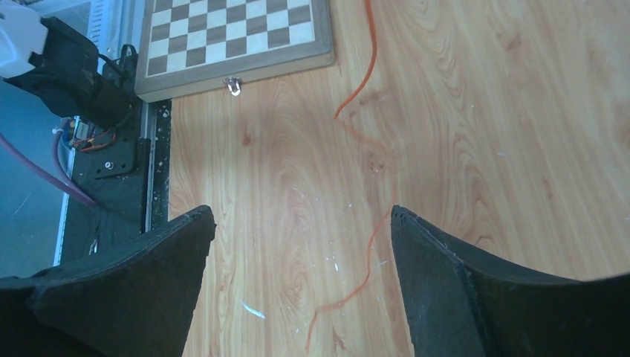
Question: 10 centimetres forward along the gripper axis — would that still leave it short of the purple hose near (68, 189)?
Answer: yes

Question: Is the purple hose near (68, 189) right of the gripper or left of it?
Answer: left

